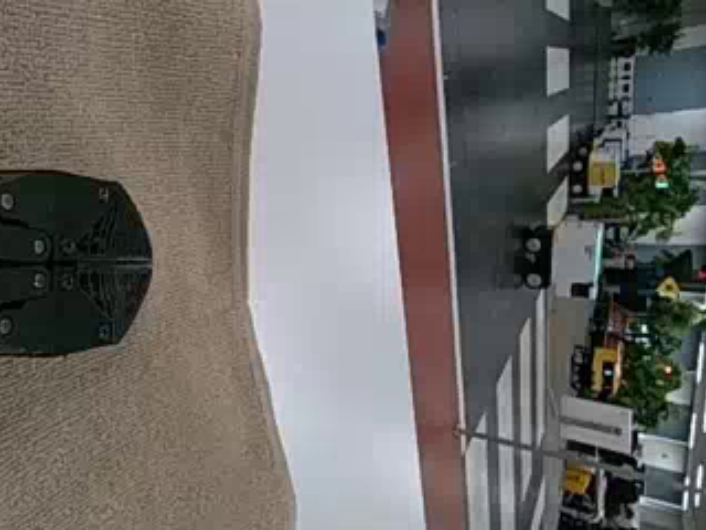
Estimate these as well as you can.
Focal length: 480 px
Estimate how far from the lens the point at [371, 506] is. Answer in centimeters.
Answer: Roughly 45.8 cm.
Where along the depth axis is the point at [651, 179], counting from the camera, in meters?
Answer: Somewhere near 8.211 m.
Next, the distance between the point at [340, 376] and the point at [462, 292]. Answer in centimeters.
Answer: They're about 312.5 cm apart.
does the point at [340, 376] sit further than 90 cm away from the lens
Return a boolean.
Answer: False
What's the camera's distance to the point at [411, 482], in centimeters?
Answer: 53.4 cm, roughly.
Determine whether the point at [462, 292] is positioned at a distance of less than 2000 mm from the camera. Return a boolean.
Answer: False
